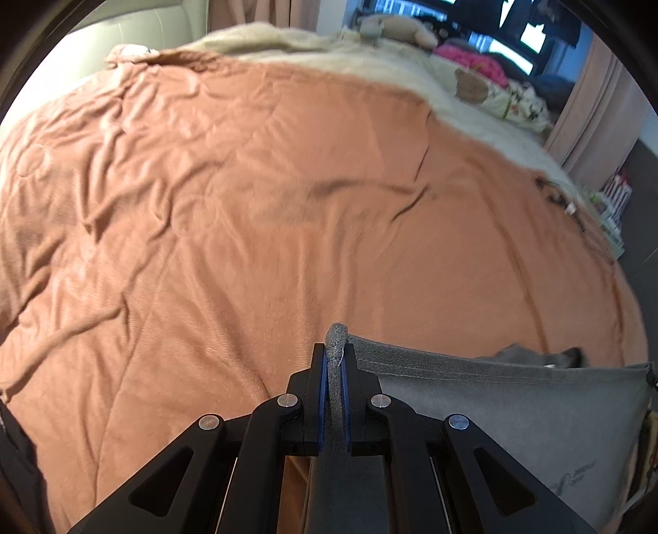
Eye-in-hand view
- Find the depth of the small grey shirt at (494, 407). (in centimetres) Roughly is fine. Write numbers in words.
- seventeen centimetres
- In this photo, does the surface at (143, 257) lie less than 10 centimetres from the point the shot was taken from?
- no
- what is distance of the orange bedspread at (247, 206) to the camera
(in centimetres) Roughly is fine. Write numbers in words.
- twenty-five centimetres
- Distance of the surface at (195, 219) from the lens? (in centimetres) Roughly is fine. Write numbers in words.
- twenty-four centimetres
